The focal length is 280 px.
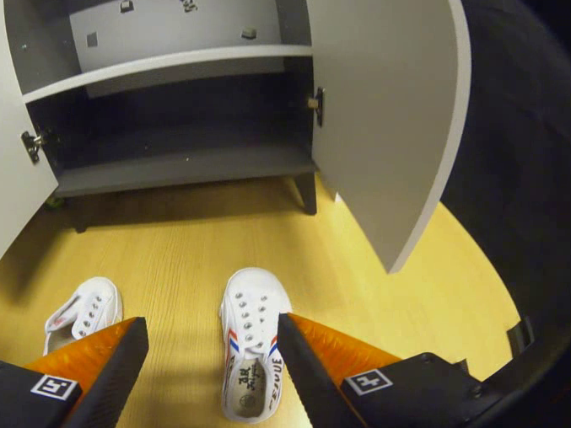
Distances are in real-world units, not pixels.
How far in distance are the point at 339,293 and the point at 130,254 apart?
0.359 meters

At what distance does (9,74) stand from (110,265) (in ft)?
1.373

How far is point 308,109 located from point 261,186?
233mm

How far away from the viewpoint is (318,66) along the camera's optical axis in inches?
12.56

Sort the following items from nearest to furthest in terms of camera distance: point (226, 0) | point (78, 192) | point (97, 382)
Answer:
point (97, 382) < point (78, 192) < point (226, 0)

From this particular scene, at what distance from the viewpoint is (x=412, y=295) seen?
38.5cm

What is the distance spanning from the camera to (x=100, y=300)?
0.907ft

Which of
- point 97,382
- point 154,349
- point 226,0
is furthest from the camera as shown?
point 226,0

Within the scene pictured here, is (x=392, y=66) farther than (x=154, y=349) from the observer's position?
No

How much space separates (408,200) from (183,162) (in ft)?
1.178

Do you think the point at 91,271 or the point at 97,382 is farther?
the point at 91,271

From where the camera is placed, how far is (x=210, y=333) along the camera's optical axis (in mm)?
320

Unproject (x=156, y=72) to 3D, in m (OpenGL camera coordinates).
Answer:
(-0.272, 0.375, -0.482)

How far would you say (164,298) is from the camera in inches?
13.89

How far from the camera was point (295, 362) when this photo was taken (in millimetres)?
117

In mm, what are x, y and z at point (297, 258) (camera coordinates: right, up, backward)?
(22, -82, -438)

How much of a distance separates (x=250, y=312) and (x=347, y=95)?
0.303 meters

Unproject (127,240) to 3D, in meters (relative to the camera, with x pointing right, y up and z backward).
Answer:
(-0.288, -0.060, -0.434)

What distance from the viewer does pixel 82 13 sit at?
0.996ft

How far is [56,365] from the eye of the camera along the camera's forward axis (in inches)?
2.50

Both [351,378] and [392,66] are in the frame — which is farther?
[392,66]

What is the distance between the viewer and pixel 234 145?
0.478 m

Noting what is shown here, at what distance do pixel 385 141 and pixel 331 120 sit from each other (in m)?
0.126
